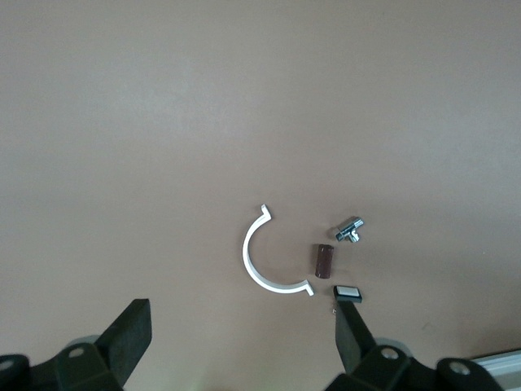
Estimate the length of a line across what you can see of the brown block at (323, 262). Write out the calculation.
Actual size ≈ 6.5 cm
Edge pixels: (322, 278), (326, 244)
Size in pixels = sqrt((326 - 322)^2 + (278 - 244)^2) = 34 px
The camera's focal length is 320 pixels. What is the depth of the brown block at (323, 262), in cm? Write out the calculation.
Depth = focal length * actual size / size in pixels = 320 * 6.5 / 34 = 61.2 cm
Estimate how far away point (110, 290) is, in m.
0.66
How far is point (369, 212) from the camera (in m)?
0.61
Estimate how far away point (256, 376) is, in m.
0.67
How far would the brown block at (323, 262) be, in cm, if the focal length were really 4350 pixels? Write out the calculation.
Depth = focal length * actual size / size in pixels = 4350 * 6.5 / 34 = 831.6 cm
